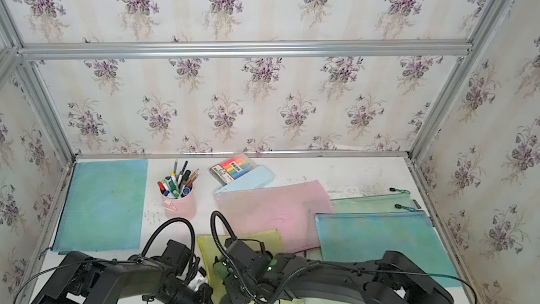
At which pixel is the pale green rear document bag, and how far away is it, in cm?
(392, 203), 110.6 cm
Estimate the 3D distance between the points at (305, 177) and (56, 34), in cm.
82.4
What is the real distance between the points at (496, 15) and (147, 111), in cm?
96.3
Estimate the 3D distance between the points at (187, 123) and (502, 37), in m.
0.883
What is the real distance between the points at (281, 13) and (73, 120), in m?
0.716
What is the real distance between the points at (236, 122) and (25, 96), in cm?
62.1
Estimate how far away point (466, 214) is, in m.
1.053
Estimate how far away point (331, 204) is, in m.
1.102
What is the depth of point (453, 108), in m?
1.087
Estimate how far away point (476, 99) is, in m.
0.994
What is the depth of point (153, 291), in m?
0.675
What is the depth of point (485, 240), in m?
0.971
